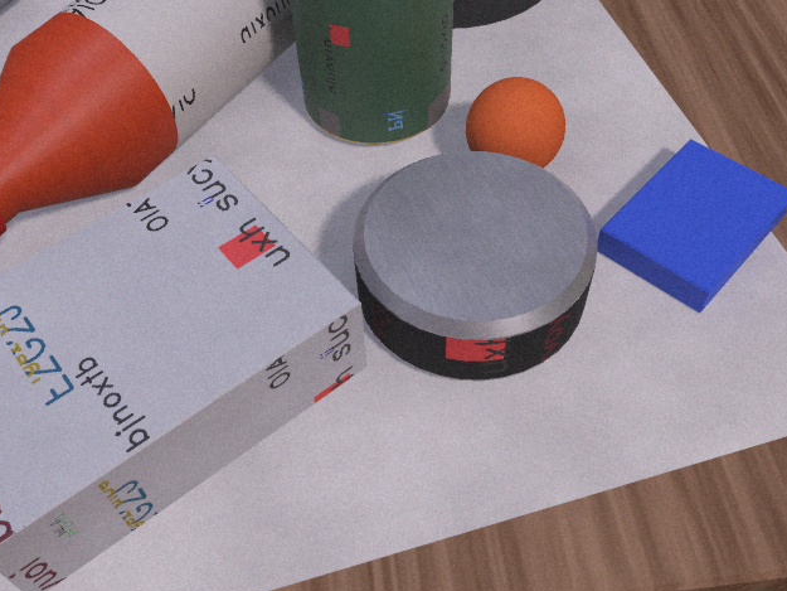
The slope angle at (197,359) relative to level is 0 deg.
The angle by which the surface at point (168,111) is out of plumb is 8 deg.
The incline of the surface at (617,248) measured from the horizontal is 90 deg.
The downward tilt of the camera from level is 54 deg.
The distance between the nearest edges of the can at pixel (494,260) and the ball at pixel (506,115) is 0.3 inches.
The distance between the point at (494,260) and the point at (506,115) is 2.8 inches.
